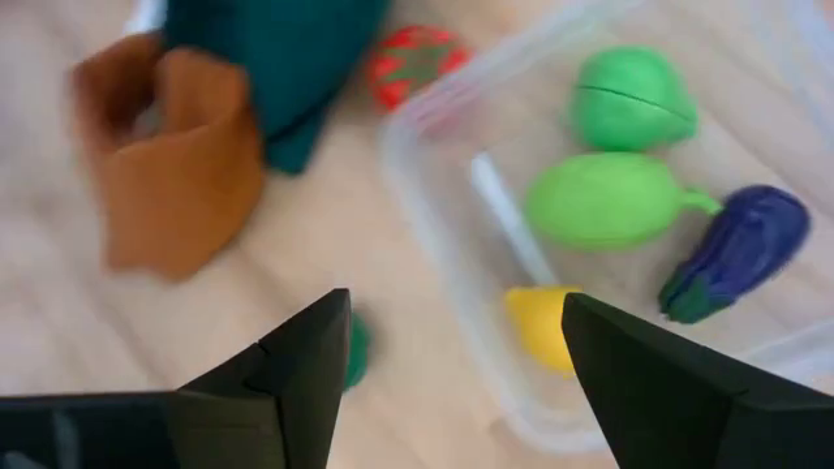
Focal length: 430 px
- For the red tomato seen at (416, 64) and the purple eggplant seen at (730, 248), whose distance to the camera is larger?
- The red tomato
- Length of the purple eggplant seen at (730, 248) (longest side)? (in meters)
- 0.070 meters
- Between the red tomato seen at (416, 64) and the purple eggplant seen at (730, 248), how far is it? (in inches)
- 6.8 inches
